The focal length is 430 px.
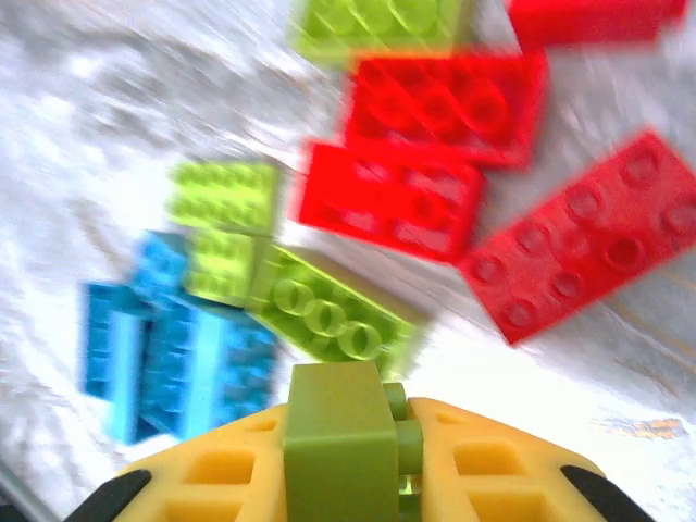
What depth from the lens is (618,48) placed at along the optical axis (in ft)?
0.42

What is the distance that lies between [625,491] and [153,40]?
1.000ft

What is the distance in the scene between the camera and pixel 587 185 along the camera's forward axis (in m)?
0.12

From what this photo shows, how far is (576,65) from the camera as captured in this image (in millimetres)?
135

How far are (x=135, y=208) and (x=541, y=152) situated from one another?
0.22m

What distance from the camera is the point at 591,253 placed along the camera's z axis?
116mm

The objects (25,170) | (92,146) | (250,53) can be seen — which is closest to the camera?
(250,53)

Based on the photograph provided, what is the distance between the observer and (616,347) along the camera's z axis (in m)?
0.13

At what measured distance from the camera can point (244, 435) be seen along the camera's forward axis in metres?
0.07

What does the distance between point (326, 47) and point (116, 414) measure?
0.638 ft

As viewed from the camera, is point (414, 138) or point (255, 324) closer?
point (414, 138)

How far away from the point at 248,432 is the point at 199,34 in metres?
0.22

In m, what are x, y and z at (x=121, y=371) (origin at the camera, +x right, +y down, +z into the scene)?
(-0.111, 0.053, 0.205)

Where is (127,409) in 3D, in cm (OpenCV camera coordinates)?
(-10.6, 7.1, 20.2)

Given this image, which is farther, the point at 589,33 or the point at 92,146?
the point at 92,146

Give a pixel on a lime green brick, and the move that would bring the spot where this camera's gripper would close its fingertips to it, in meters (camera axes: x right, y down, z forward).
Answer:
[338,418], offset (-0.003, -0.008, -0.018)

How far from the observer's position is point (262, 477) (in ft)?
0.20

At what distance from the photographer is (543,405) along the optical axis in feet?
0.46
